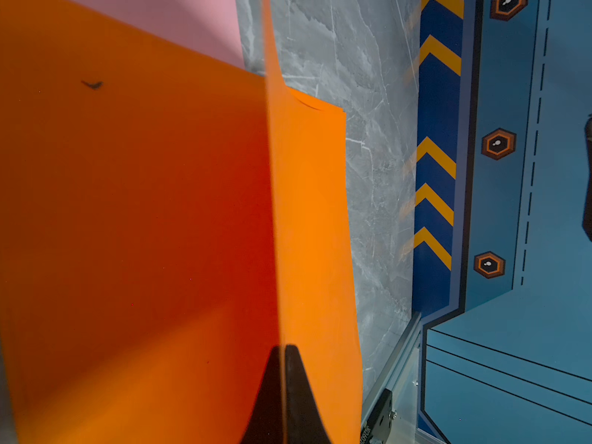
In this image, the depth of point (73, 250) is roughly 83 millimeters.
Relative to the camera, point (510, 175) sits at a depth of 425 millimeters.
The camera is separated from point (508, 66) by 402 millimeters.
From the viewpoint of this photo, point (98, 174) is 86 millimeters away.
